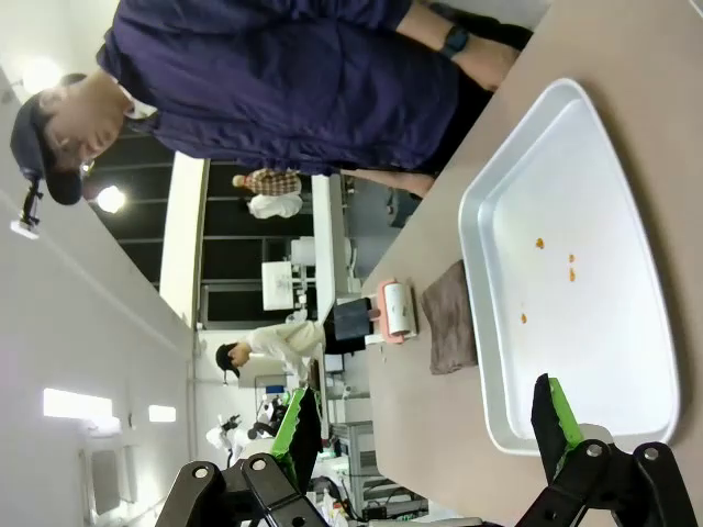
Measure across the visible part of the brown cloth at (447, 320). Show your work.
Physical span ≈ 15.8 cm
Edge pixels: (441, 276), (454, 370)
Span in pixels = √((454 - 441)² + (370 - 276)²) = 95 px
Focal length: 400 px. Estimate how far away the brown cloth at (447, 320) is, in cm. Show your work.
Depth = focal length · physical span / span in pixels = 400 · 15.8 / 95 = 66.5 cm
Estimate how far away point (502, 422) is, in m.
0.462
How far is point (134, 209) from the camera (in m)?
5.328
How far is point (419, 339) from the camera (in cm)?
78.8
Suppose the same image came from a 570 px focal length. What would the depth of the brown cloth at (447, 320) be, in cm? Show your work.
Depth = focal length · physical span / span in pixels = 570 · 15.8 / 95 = 94.8 cm
